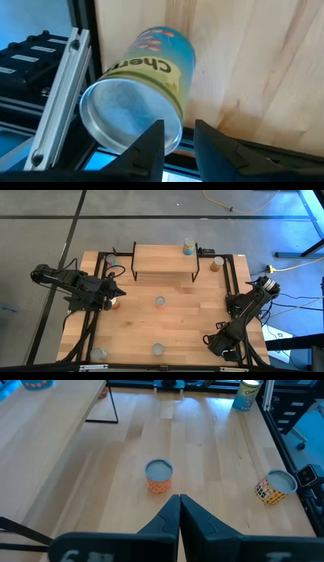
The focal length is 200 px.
Input: How far is the teal-blue can seen at (147, 77) away from the spot at (126, 47)? Answer in a sentence.
Output: I'd say 4.4 in.
Input: Does the spot at (66, 108) or the teal-blue can seen at (147, 77) sit farther from the camera? Answer in a sentence.
Output: The spot at (66, 108) is the farther one.
Input: farther from camera: the spot at (90, 43) or the spot at (149, 118)? Answer in a sentence.
Output: The spot at (90, 43) lies farther out.
Input: I want to know how far the spot at (138, 76) is from the camera. Tell me briefly.
Output: 4.1 in.
Input: please estimate depth for the spot at (293, 120)
Answer in a sentence.
Output: I'd say 8.0 in.
Input: Give an estimate of the distance between the spot at (66, 108) and the spot at (149, 118). Answer in a sentence.
Output: I'd say 4.4 in.
Input: Distance of the spot at (7, 140) from the lens? Answer in a sentence.
Output: Its depth is about 39.7 in.
